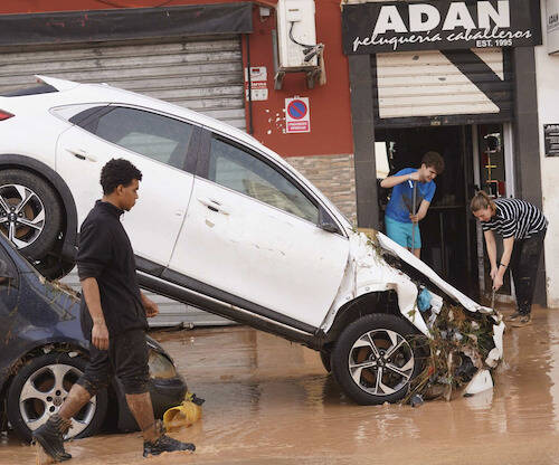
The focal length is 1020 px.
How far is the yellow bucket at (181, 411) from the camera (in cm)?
694.1
